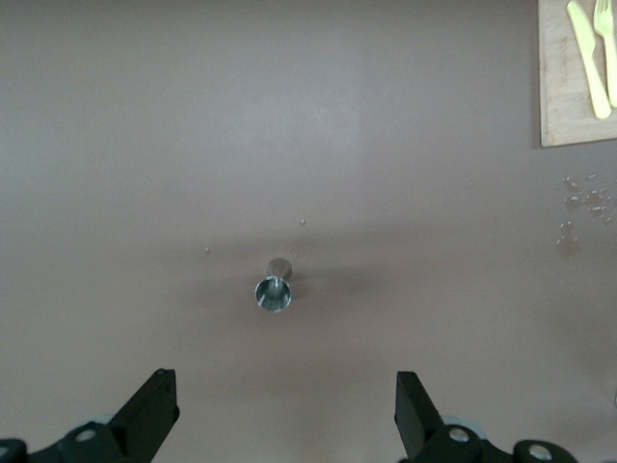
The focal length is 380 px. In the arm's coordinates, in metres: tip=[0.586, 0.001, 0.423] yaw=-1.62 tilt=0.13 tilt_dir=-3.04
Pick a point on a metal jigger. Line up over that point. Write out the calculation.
Metal jigger: at (275, 291)
Spot straight below the gripper: (299, 217)
Error right in the picture ~ -0.042 m
Error up in the picture ~ -0.111 m
Picture right, in the arm's axes = (cos(yaw), sin(yaw)) = (cos(-1.62), sin(-1.62)) = (-0.049, -0.999)
Picture up, in the arm's axes = (-sin(yaw), cos(yaw)) = (0.999, -0.049)
Move = error right * picture right + error up * picture up = -0.042 * (-0.049, -0.999) + (-0.111) * (0.999, -0.049) = (-0.109, 0.047) m
Goal = tip + move = (0.586, 0.001) + (-0.109, 0.047) = (0.477, 0.048) m
Length of the move = sqrt((-0.109)**2 + 0.047**2) = 0.119 m
Lined up to begin with (within 0.02 m)? 0.119 >= 0.02, so no
